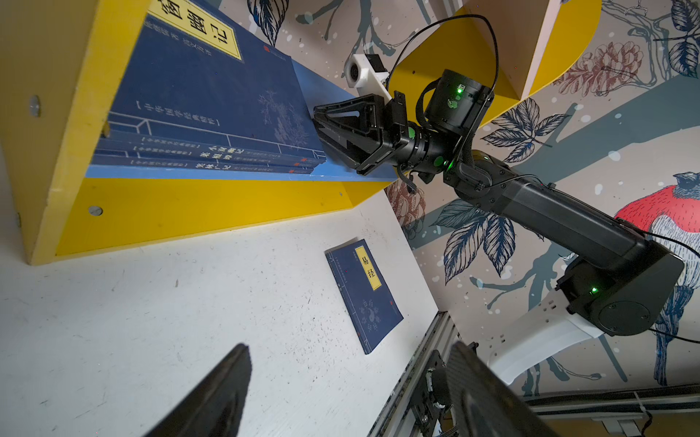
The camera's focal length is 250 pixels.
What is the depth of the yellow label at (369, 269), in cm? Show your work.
Physical span ≈ 9.1 cm
Endpoints: (359, 247), (377, 287)
Span in the image = sqrt((377 - 359)^2 + (287 - 247)^2) = 44 px
Depth = focal length * physical span / span in the image = 250 * 9.1 / 44 = 51.7 cm
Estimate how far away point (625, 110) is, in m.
0.565
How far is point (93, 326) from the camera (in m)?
0.208
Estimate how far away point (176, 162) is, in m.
0.166
